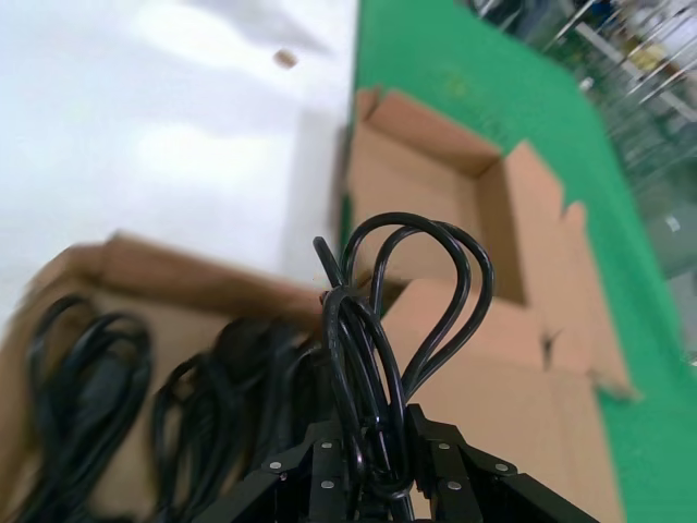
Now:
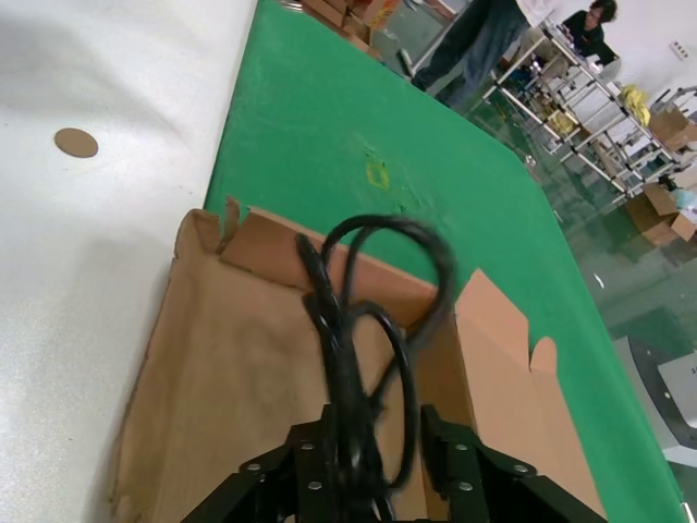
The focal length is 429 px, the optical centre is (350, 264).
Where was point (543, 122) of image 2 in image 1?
[623, 61]
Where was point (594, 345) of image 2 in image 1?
[622, 222]
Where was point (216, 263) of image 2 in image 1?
[365, 125]
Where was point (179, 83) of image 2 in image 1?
[327, 23]
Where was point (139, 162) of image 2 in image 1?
[316, 71]
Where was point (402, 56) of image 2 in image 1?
[472, 0]
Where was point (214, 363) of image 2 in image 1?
[370, 172]
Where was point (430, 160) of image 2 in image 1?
[495, 79]
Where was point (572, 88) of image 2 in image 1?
[661, 19]
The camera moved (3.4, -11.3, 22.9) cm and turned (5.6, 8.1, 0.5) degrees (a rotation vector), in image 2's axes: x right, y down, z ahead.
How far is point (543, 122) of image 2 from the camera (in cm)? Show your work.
In image 1: (623, 61)
Lens distortion: small
Corrected for the turn = (623, 61) rotated by (-5.6, -8.1, -0.5) degrees = (535, 121)
Parallax in x = 535 - 543 = -8 px, too small to triangulate
Depth by eye ≈ 415.0 cm
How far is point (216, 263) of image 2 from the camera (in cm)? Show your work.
In image 1: (365, 125)
Lens distortion: small
Corrected for the turn = (365, 125) rotated by (-5.6, -8.1, -0.5) degrees = (304, 170)
Parallax in y = 170 - 263 = -93 px
Pixels from centre = 170 - 264 = -94 px
Depth = (focal length × move down - pixels from centre × move ahead) / parallax = (429 × (-11.3) - (-94) × 22.9) / (-93) = (-4847.7 - (-2152.6)) / (-93) = -2695.1 / (-93) = 29.0 cm
